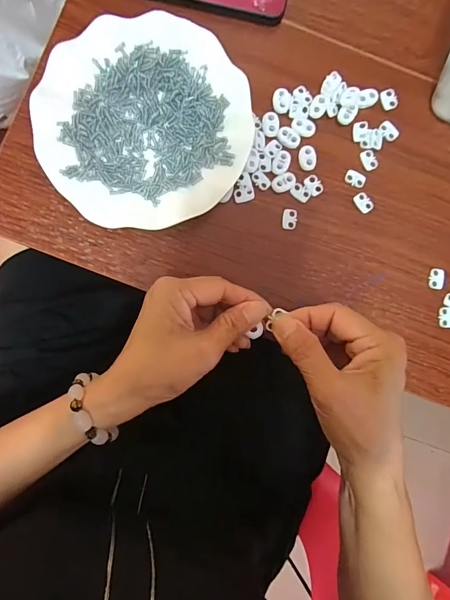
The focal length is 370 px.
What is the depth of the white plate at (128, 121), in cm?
32.6
